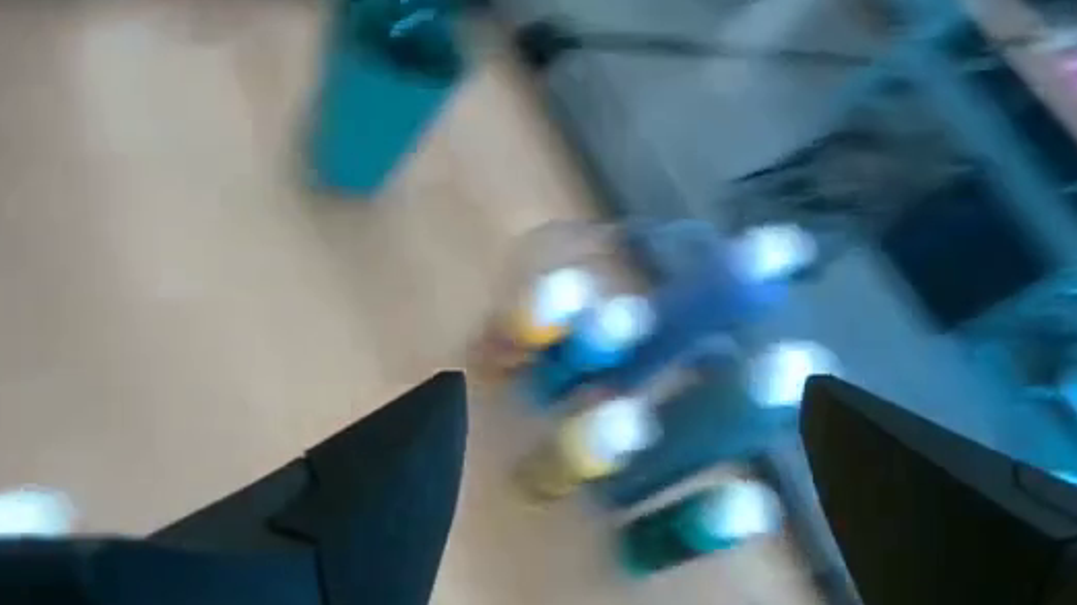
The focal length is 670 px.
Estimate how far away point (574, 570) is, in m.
0.40
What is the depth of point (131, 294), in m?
0.34
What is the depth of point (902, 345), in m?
2.42
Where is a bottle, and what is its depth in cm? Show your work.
Pixel: (731, 513)
Endpoints: (689, 499), (709, 553)
Size in pixels = √((709 − 689)² + (553 − 499)²) = 58 px
True size ≈ 3.1 cm
Distance = focal length × true size / size in pixels = 670 × 3.1 / 58 = 35.8 cm
